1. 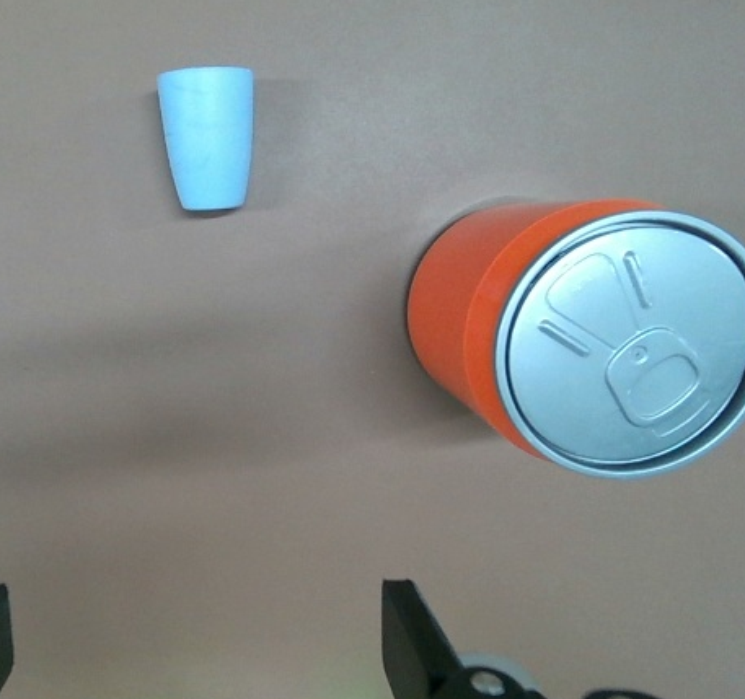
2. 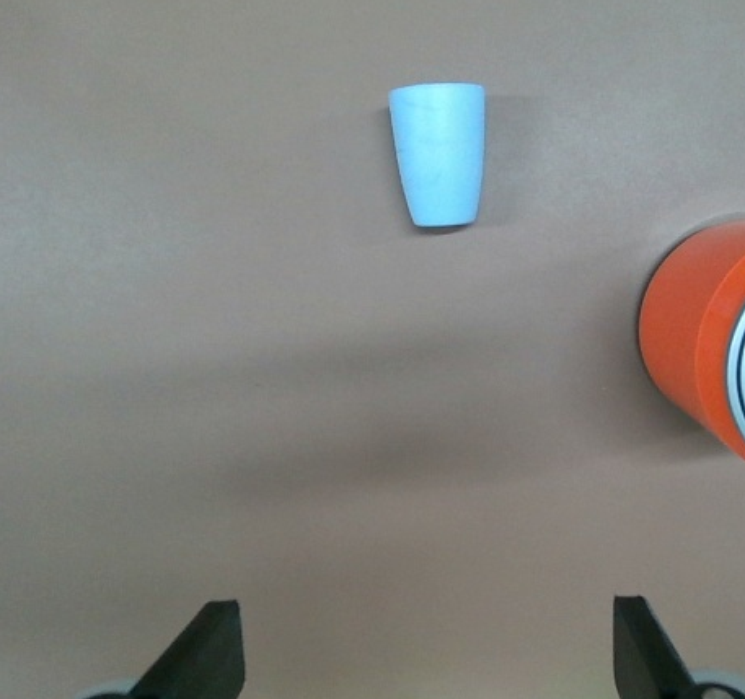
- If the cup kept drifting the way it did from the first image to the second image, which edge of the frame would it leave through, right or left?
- Right.
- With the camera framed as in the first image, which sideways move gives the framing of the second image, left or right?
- Left.
